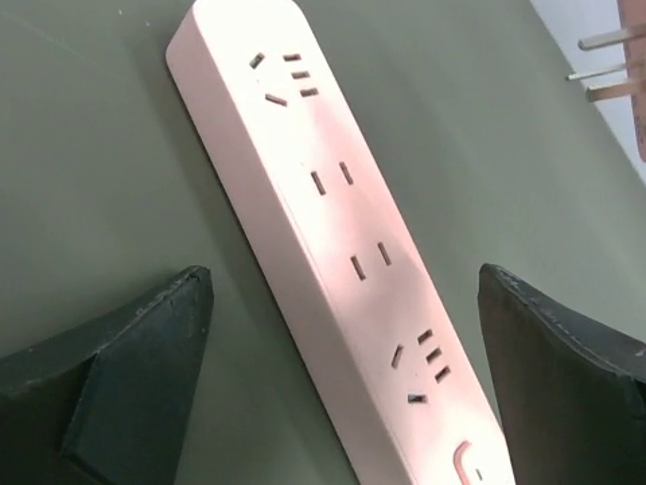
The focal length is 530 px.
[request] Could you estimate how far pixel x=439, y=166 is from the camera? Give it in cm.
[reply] 24.0
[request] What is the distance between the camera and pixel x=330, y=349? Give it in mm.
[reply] 152
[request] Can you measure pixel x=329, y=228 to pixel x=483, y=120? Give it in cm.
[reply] 16.2
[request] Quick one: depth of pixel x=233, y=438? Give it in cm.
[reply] 14.5
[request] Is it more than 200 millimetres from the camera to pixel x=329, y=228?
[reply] No
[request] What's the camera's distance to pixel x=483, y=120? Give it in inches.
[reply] 10.9
